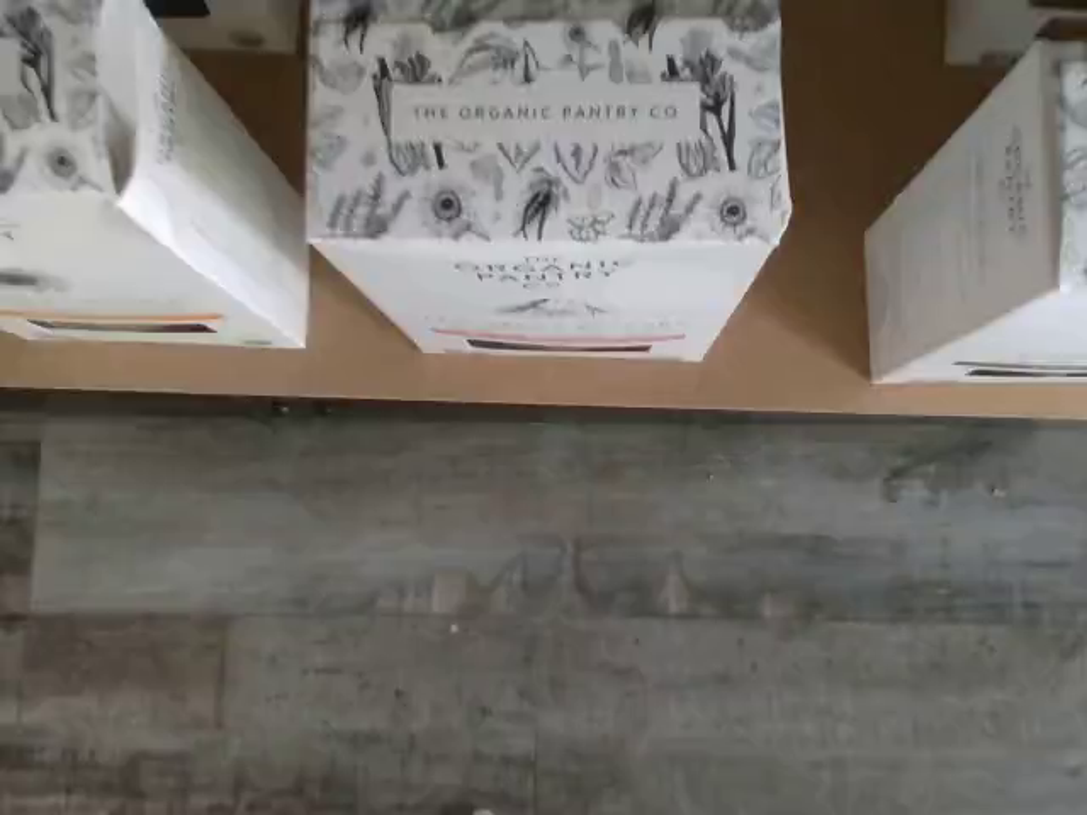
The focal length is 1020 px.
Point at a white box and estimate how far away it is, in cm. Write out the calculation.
Location: (534, 187)
Opposite edges: (309, 179), (787, 179)
Size in pixels = 787 - 309 = 478 px
Real size ≈ 11.9 cm
Distance from the camera = focal length × real size / size in pixels = 1020 × 11.9 / 478 = 25.4 cm
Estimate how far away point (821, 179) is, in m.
0.44
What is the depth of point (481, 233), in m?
0.26
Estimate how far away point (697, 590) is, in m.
0.49
